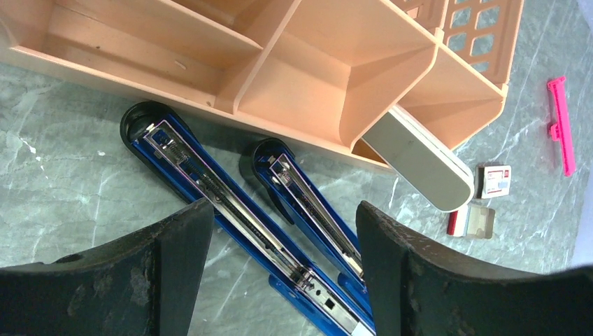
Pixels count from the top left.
tcp to the organizer at (293, 69) along the approach axis, how far
(Unit: cm) No need to be exact.
Answer:
8 cm
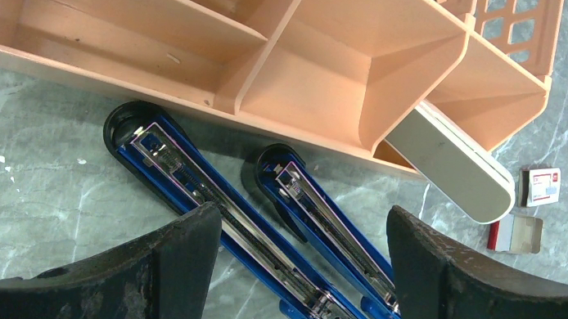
tcp to the organizer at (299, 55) along the approach axis, how far
(Unit: cm) No need to be exact.
Answer:
8 cm
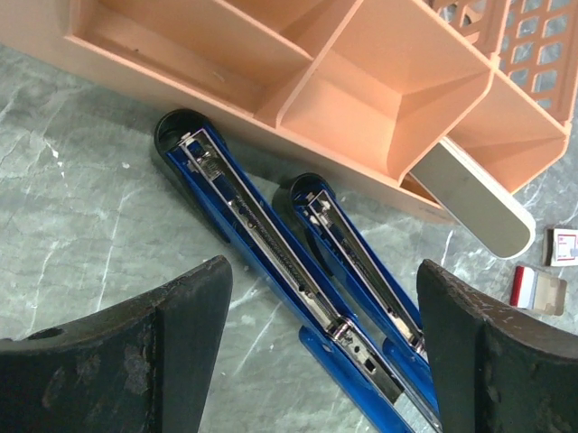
tcp to the organizer at (340, 81) along the approach axis, how far
(Unit: cm) No need to be exact.
Answer:
11 cm
